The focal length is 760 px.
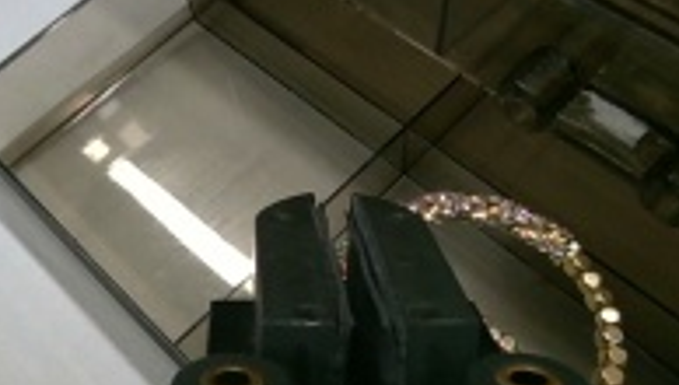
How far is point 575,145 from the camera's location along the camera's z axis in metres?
0.120

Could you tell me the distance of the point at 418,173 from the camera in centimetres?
16.8

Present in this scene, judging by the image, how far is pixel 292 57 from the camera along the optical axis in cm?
17.9

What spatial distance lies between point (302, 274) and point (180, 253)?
8.9 centimetres

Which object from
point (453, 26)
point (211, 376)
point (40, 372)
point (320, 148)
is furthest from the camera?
point (320, 148)

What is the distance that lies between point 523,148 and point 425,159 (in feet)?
0.087

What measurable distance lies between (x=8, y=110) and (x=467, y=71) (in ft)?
0.338

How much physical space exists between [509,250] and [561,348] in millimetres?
24

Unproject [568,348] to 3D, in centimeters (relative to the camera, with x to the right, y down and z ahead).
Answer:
(4.3, 3.0, 15.0)

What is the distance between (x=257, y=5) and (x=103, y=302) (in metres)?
0.076

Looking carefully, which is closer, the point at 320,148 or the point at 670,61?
the point at 670,61

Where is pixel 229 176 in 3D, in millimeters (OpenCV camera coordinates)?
(-26, -4, 178)

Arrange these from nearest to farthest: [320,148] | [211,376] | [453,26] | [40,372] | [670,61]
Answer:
1. [211,376]
2. [670,61]
3. [453,26]
4. [40,372]
5. [320,148]

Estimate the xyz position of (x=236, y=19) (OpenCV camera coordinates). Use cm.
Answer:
(-2.6, -4.2, 18.6)

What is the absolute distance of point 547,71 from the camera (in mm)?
118

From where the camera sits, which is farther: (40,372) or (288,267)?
(40,372)

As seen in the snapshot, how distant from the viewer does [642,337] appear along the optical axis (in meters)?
0.149

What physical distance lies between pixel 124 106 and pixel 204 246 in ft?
0.154

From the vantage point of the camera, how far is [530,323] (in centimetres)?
15.2

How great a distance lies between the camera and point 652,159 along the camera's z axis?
0.371 ft

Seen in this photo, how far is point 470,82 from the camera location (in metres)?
0.139

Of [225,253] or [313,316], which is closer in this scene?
[313,316]

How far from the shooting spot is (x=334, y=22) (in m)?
0.159
